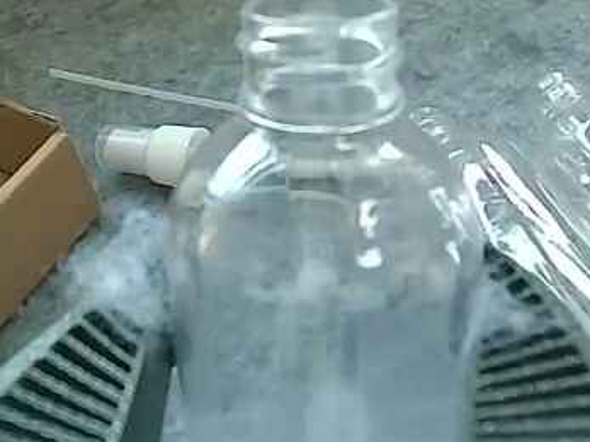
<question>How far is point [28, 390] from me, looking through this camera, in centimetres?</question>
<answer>10.5 cm</answer>
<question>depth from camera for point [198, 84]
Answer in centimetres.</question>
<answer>31.9 cm</answer>
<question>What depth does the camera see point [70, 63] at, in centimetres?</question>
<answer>34.4 cm</answer>
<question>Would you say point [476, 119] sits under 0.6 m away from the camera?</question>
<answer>yep</answer>
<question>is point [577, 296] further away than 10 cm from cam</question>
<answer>yep</answer>
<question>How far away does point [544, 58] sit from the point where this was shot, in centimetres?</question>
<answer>29.2 cm</answer>
